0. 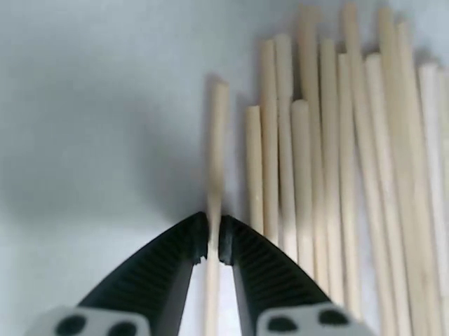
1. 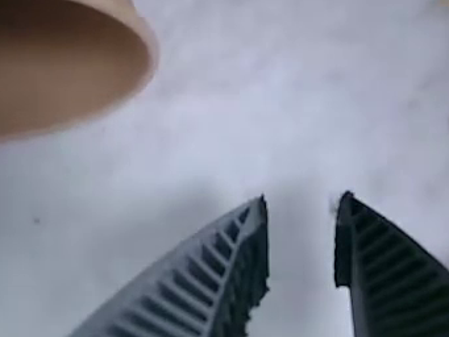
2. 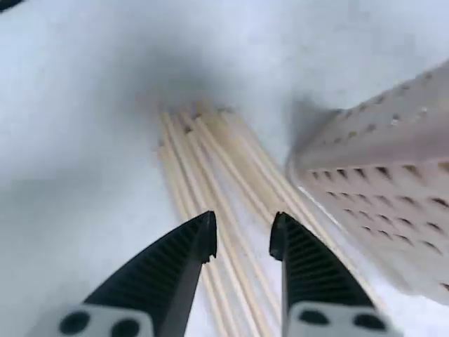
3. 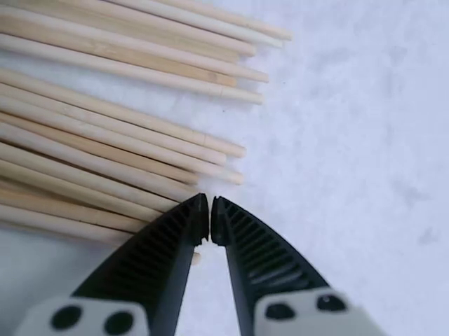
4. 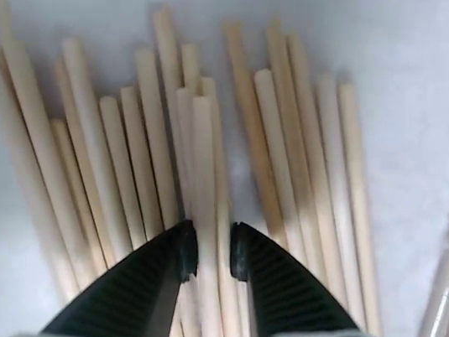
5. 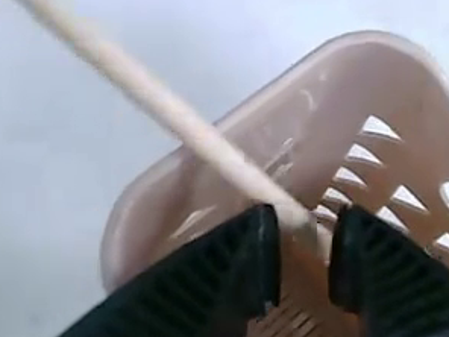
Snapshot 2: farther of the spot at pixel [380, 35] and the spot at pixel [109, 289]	the spot at pixel [380, 35]
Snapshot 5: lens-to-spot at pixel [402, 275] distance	10.9 cm
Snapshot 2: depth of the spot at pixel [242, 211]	21.7 cm
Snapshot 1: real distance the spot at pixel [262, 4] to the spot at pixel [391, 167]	5.2 cm
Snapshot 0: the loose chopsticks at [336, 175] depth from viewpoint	13.4 cm
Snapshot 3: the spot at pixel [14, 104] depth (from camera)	13.3 cm
